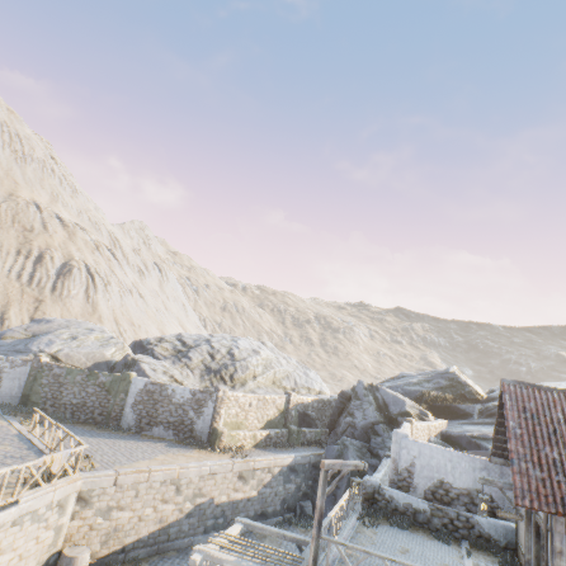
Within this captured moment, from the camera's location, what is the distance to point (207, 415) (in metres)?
25.6

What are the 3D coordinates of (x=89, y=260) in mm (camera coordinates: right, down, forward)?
(-29256, -3862, 65157)

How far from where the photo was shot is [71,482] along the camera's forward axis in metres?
16.9

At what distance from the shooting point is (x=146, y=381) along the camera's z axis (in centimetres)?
2670

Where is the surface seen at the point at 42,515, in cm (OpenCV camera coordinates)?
(-811, 783, 1573)

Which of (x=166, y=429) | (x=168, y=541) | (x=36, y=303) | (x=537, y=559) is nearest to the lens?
(x=537, y=559)

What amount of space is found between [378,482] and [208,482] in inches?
330

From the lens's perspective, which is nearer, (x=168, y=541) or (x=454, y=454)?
(x=454, y=454)

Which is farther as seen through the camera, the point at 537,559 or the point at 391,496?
the point at 391,496

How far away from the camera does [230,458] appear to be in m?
23.2

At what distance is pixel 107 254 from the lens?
7273 centimetres

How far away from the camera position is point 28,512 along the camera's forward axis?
1487cm

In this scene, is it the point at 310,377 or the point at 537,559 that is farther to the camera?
the point at 310,377

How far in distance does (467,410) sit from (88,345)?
28.4 meters

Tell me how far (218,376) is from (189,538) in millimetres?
13495

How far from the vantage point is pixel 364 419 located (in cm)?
2748

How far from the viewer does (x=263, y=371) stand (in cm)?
3660

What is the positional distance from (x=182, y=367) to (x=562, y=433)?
1056 inches

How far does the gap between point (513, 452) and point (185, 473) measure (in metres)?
14.6

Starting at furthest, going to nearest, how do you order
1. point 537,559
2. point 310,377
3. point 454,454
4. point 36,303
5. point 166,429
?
point 36,303 → point 310,377 → point 166,429 → point 454,454 → point 537,559

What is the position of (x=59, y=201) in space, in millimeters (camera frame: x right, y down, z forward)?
(-42131, -16103, 80068)

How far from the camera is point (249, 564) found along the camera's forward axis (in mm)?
12973

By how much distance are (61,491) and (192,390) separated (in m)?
10.1
